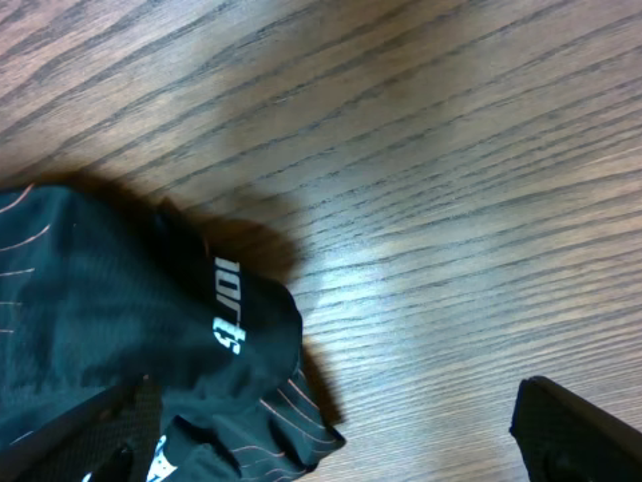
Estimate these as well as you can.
I'd like the distance from the camera to the spot at pixel <468, 222>. (in metres)

It's about 0.157 m away.

What's the depth to the spot at pixel <298, 138>, in metres?

Estimated at 0.143 m.

How far does the camera sit from the spot at pixel <39, 145>, in metres?

0.148 m from the camera.

Depth of the spot at pixel <10, 40> from the viewer, in metres?

Around 0.130 m.

Tell me how much more distant the spot at pixel <306, 367> is than the spot at pixel <411, 182>. (in metres)

The gap is 0.053 m.

The spot at pixel <306, 367> and the spot at pixel <468, 222>: distance, in metres?

Around 0.100 m, point to point.

